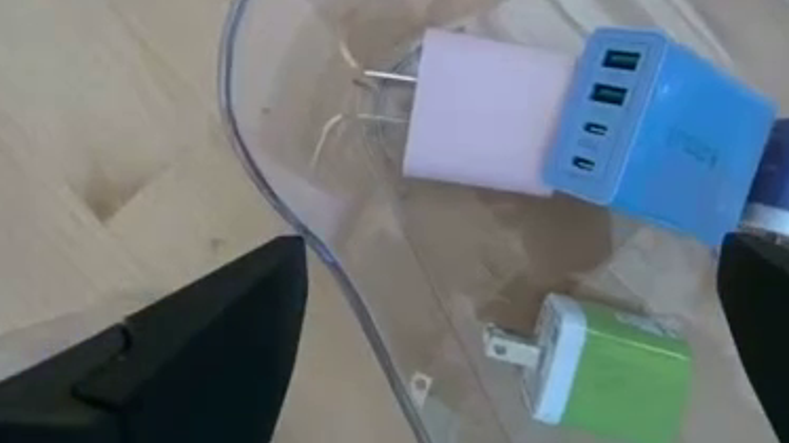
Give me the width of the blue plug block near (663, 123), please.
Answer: 0.057 m.
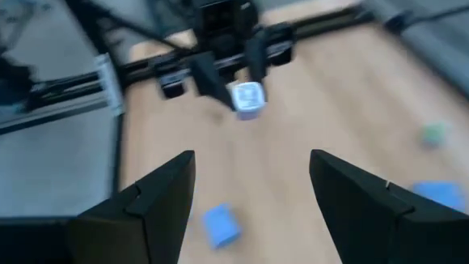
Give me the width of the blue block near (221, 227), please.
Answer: 0.049 m.
